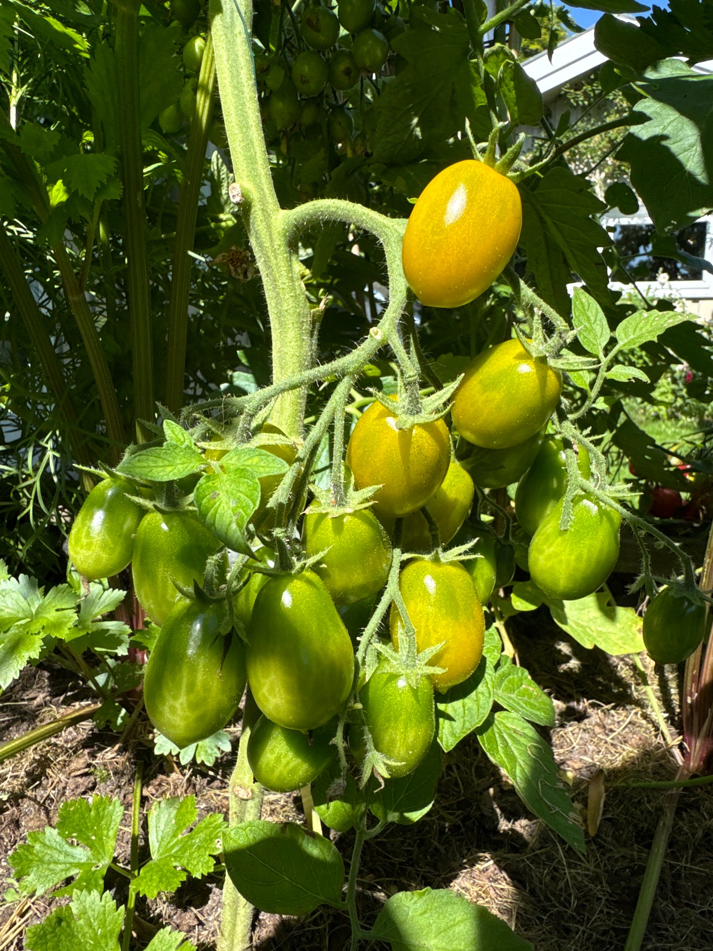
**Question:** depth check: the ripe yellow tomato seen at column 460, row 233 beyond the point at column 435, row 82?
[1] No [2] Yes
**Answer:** 1

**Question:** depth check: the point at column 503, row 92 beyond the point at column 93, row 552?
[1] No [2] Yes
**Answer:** 2

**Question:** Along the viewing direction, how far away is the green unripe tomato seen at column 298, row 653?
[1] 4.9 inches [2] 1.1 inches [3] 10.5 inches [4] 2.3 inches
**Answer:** 3

